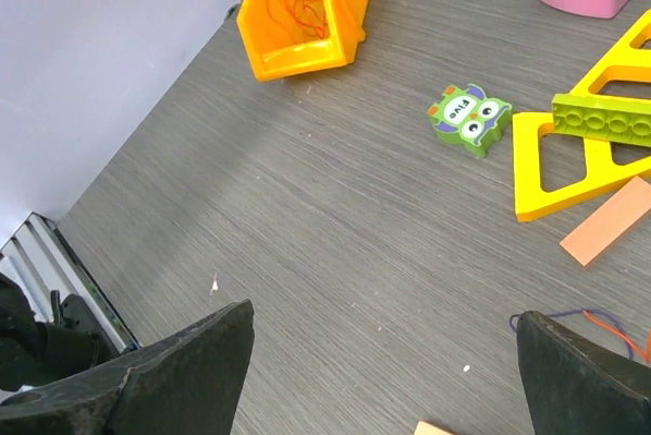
> Splitting the photo down the middle, which half would be wrong to throw away if the green brick at column 631, row 122 is needed, right or left?
Right
> Which direction, right or left, do you sweep the green brick at column 631, row 122 to get it closer to the gripper, as the camera sees it?
Left
